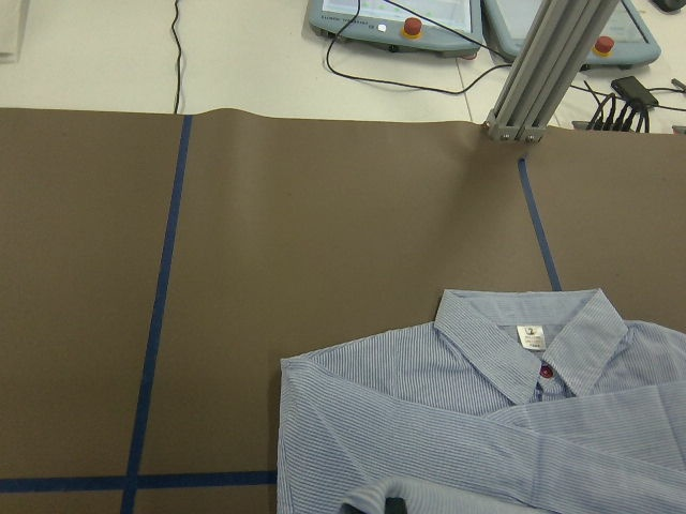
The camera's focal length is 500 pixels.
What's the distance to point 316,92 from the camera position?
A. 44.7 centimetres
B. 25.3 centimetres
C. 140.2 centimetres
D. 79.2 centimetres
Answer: D. 79.2 centimetres
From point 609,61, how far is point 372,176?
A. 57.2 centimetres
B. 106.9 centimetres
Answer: A. 57.2 centimetres
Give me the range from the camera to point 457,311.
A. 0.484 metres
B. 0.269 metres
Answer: A. 0.484 metres
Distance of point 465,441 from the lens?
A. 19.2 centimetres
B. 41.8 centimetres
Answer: B. 41.8 centimetres
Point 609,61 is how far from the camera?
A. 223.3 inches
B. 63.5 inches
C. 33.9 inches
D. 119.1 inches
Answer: C. 33.9 inches
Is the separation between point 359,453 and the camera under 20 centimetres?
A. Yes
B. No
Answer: B. No
